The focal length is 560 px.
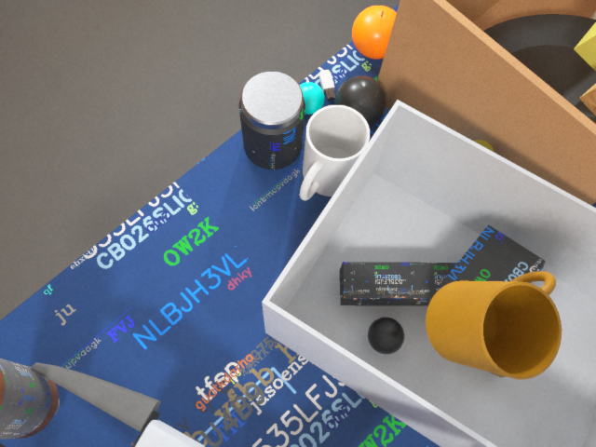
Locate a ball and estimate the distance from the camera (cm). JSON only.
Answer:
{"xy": [386, 335], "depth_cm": 63.4}

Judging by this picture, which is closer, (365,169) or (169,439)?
(169,439)

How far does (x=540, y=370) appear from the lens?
501mm

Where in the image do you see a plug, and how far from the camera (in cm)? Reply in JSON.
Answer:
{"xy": [327, 85], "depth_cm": 78.5}

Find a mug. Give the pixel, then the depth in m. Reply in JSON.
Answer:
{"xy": [333, 142], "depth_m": 0.748}

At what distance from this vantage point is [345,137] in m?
0.728

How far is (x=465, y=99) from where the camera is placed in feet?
2.118

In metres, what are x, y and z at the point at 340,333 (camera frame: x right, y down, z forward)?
(0.051, 0.133, 0.674)

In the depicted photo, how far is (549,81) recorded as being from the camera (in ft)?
2.415

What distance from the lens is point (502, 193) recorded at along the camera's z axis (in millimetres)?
622

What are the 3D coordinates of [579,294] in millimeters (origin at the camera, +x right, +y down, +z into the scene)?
(353, 89, 702)

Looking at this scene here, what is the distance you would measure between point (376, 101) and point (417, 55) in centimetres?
8.5

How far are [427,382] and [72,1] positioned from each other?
189.0 centimetres

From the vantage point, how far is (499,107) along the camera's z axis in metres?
0.610

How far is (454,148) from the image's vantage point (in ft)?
1.977

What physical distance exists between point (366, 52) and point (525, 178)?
0.317 m

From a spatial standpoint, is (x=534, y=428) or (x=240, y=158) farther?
(x=240, y=158)

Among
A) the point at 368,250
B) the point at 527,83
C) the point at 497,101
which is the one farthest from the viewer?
the point at 368,250

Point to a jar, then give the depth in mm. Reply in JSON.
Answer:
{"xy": [272, 119], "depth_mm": 641}

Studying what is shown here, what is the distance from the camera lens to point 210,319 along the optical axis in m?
0.678

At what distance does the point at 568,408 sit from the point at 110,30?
72.17 inches
